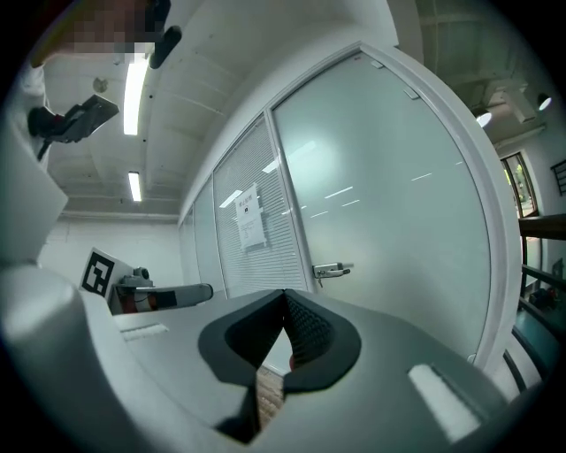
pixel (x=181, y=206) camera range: 312.0 centimeters.
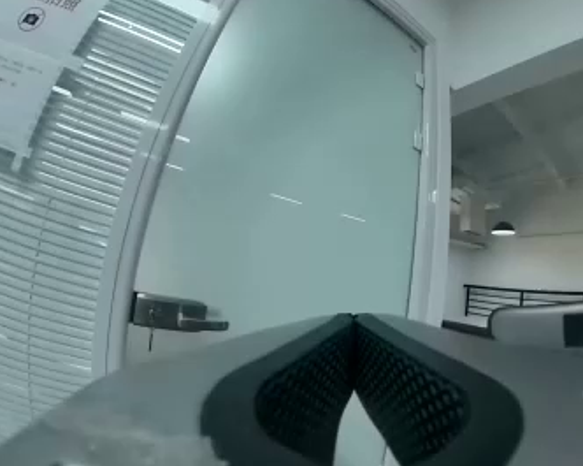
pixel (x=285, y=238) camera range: 73.6 centimeters.
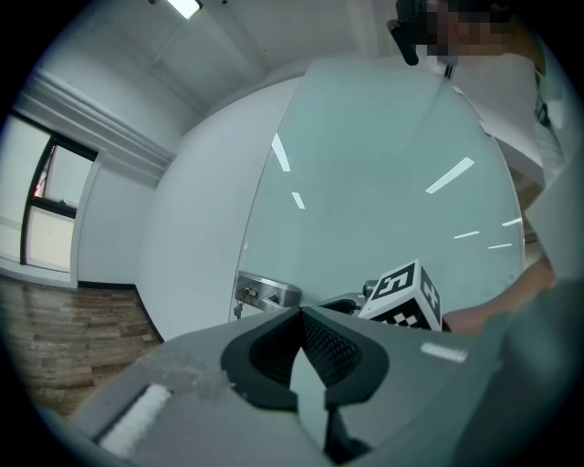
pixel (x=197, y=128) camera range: 124.3 centimeters.
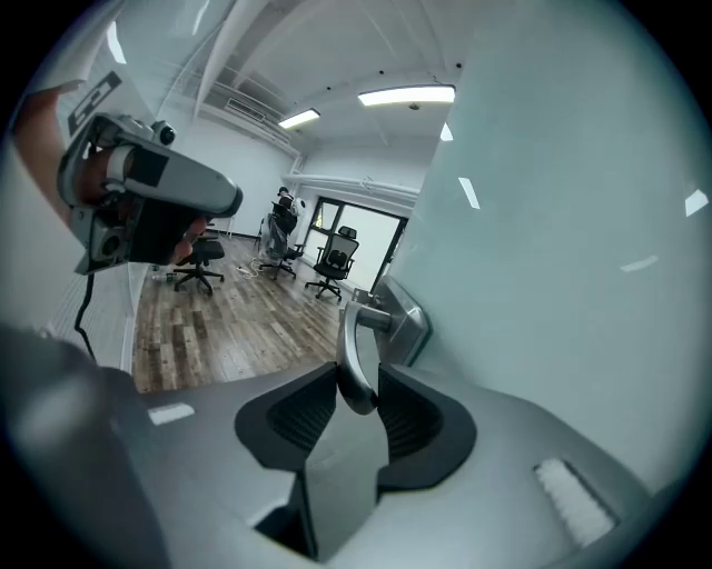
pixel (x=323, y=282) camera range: 288.1 centimeters.
